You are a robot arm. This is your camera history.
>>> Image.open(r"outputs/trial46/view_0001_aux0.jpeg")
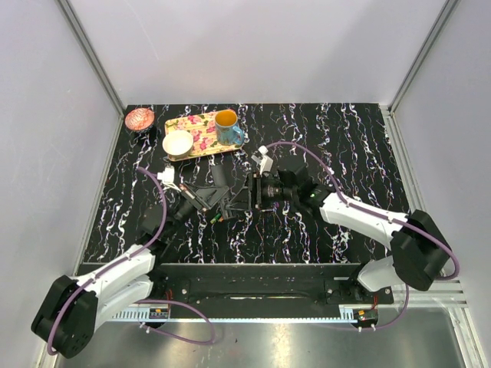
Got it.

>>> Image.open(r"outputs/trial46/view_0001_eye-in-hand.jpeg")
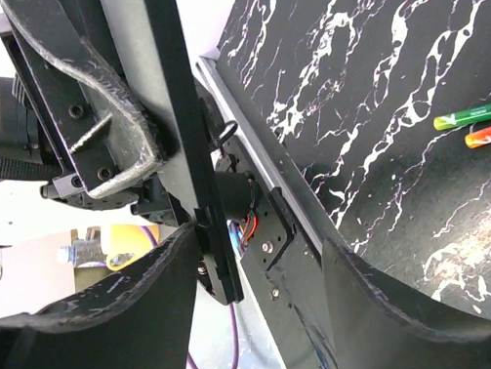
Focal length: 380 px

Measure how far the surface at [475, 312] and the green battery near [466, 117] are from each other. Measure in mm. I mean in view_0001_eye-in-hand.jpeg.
~138 millimeters
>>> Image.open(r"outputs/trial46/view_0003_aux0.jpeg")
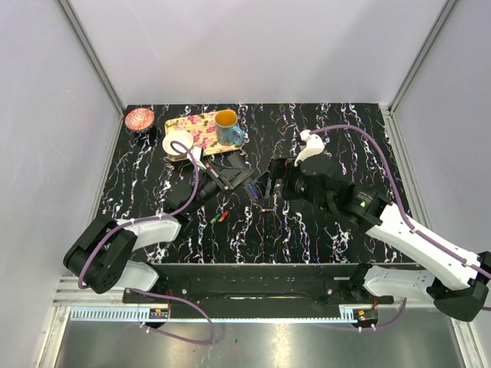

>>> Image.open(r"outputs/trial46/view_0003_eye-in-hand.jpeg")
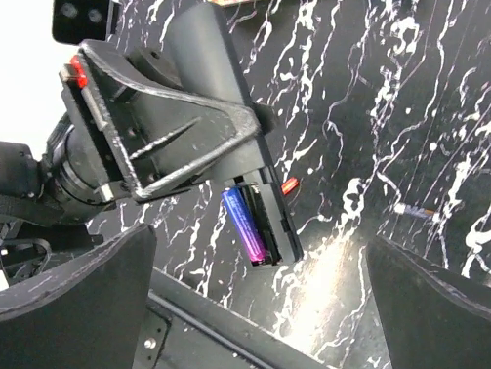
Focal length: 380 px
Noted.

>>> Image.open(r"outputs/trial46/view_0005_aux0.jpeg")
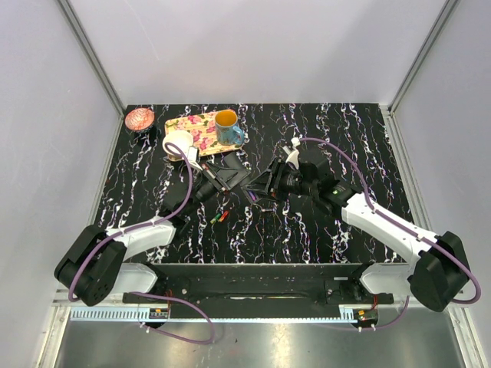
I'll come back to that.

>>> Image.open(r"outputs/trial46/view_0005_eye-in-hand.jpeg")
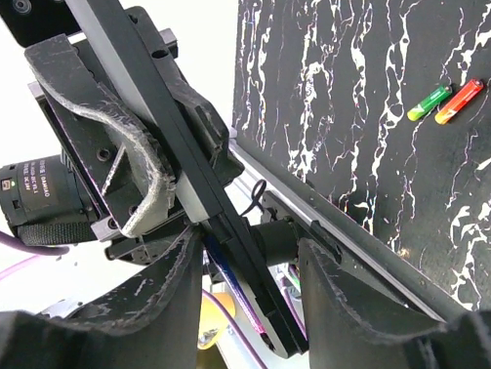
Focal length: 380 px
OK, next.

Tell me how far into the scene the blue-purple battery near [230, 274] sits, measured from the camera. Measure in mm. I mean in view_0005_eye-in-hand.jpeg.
~134 millimeters
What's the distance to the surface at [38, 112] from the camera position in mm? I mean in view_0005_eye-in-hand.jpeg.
~624 millimeters
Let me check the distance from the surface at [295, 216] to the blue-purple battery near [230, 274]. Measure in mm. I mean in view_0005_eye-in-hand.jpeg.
~420 millimeters
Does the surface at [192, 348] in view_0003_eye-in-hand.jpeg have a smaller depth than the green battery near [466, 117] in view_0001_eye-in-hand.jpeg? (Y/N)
N
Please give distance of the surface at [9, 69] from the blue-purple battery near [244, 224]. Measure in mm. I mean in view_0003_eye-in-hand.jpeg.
~606 millimeters
